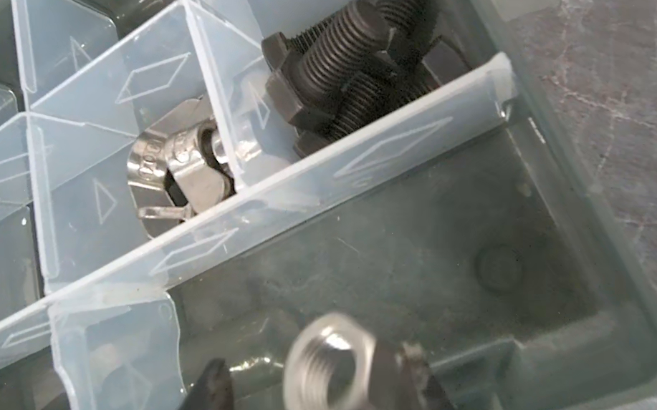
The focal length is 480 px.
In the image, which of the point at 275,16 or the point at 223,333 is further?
the point at 223,333

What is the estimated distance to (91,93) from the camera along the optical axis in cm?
16.7

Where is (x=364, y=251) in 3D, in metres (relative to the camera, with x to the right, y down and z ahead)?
(0.012, 0.013, 0.173)

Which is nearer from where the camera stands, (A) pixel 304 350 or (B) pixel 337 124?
(A) pixel 304 350

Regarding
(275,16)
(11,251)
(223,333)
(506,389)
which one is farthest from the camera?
(11,251)

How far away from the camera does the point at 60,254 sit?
0.518ft

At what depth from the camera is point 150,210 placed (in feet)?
0.64

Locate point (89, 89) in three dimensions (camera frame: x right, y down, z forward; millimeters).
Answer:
(-84, -39, 164)

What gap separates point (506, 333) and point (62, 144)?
0.520ft

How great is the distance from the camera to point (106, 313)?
167mm

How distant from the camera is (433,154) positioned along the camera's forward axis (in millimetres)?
160

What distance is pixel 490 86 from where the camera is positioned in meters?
0.12

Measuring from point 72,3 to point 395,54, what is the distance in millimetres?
150

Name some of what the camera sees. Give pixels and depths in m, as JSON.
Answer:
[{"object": "organizer box", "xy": [463, 265], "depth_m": 0.161}, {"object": "silver nut", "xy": [332, 386], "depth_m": 0.125}]

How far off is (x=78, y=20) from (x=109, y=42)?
18 mm

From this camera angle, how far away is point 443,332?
0.16 metres

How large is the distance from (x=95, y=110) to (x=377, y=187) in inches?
4.28

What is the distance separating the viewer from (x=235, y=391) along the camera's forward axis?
0.19 metres
